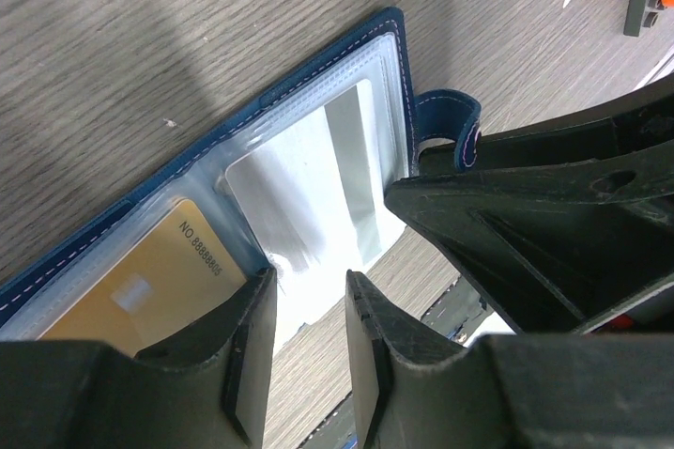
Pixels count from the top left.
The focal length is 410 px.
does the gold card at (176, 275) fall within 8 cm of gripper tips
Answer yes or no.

yes

